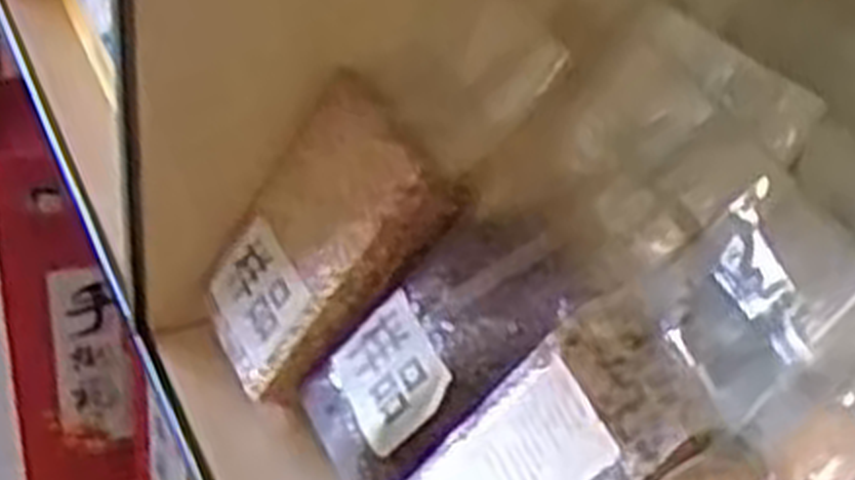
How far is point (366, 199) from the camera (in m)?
0.716
